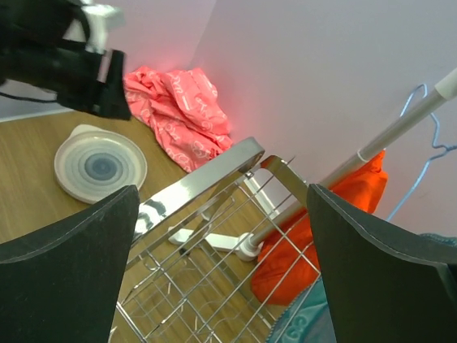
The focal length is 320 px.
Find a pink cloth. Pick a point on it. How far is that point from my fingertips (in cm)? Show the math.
Where the fingertips would meet: pixel (221, 191), depth ≈ 14.9 cm
Pink cloth: pixel (175, 102), depth ≈ 78.5 cm
Forward = object depth − fingertip depth = 78.5 − 14.9 = 63.6 cm
Right of the fingertips ≈ -13.8 cm
Down from the fingertips ≈ -13.5 cm
Total distance = √(forward² + right² + down²) = √(63.6² + (-13.8)² + (-13.5)²) = 66.5 cm
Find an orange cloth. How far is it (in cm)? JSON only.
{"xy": [360, 188], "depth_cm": 48.6}
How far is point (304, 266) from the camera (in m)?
0.479
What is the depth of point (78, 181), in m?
0.646
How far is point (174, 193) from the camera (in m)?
0.246
